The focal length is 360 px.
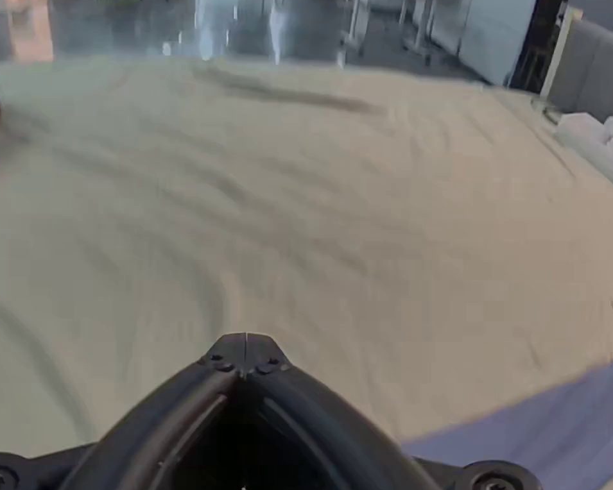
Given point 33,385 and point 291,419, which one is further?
point 33,385

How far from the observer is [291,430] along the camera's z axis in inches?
2.94

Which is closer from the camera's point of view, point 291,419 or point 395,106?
point 291,419

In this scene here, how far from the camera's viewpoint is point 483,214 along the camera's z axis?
54.2cm

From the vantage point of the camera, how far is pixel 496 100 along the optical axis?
39.19 inches

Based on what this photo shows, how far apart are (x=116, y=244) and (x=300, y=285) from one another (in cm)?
21.3

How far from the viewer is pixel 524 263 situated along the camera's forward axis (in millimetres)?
473

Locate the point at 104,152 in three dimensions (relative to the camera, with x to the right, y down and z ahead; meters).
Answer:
(-0.318, -0.139, 0.500)

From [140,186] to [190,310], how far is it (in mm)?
214

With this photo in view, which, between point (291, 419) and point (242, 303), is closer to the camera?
point (291, 419)

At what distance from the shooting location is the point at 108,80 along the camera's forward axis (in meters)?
0.715

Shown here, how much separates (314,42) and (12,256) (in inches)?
128.62

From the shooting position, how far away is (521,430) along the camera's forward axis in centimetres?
30.0

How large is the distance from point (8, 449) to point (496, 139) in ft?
3.191

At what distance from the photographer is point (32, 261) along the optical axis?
1.092 ft

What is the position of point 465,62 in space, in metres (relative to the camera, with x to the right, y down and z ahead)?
(1.683, -1.763, 3.183)

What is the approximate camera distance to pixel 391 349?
35.1 cm

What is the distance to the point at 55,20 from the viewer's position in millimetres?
3039

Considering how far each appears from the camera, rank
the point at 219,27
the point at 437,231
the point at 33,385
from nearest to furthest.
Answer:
the point at 33,385
the point at 437,231
the point at 219,27

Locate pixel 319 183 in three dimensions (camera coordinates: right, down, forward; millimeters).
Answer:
(20, -90, 528)

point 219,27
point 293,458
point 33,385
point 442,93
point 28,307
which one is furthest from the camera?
point 219,27

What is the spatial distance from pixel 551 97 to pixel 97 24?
13.439 ft

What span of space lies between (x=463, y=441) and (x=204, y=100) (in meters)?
0.711
